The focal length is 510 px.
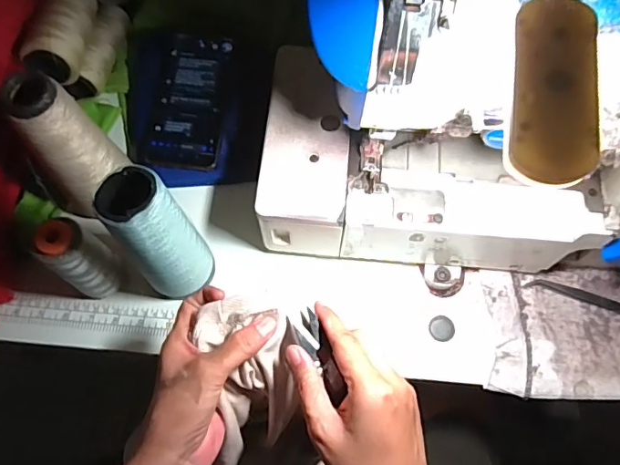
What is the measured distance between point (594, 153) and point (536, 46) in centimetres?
4.9

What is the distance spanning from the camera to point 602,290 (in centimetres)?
51.2

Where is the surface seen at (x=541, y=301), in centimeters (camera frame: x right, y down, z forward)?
(22.9, 6.8, 50.7)

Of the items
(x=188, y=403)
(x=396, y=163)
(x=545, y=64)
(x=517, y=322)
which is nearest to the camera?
(x=545, y=64)

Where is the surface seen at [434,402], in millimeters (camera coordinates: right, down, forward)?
(144, 197, 592)

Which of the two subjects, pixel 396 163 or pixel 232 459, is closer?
pixel 232 459

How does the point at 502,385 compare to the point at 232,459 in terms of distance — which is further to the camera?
the point at 502,385

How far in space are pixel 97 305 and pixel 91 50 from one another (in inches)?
11.20

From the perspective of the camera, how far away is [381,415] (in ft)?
1.014

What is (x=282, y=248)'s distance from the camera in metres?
0.496

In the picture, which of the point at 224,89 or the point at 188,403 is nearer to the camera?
the point at 188,403

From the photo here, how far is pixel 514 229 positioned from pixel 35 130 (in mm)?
400

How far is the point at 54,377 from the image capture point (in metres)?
1.237

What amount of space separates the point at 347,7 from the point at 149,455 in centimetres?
28.9

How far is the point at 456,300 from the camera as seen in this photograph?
51.2 centimetres

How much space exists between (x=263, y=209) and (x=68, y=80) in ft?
0.877

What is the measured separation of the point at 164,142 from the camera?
0.534 m

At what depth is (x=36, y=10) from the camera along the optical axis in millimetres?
527

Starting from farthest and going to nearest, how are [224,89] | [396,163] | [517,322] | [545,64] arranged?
[224,89] > [517,322] > [396,163] > [545,64]

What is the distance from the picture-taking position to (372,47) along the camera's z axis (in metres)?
0.273

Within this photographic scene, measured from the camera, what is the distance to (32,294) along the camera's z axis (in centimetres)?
50.9

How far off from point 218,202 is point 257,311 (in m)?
0.209

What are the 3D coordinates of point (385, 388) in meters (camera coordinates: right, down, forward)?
(0.046, 0.096, 0.314)
